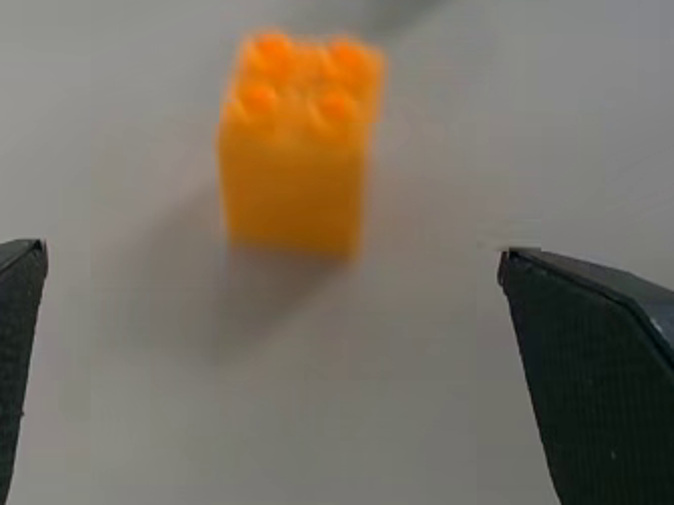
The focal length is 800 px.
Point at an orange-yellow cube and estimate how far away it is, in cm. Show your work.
Pixel: (302, 107)
Edges: (281, 246), (310, 43)
Size in pixels = sqrt((310 - 281)^2 + (246 - 43)^2) = 205 px
Actual size: about 4.8 cm
Distance from the camera = focal length * actual size / size in pixels = 800 * 4.8 / 205 = 18.7 cm
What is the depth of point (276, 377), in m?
0.17
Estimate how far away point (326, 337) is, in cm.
17.3
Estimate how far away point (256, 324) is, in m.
0.18
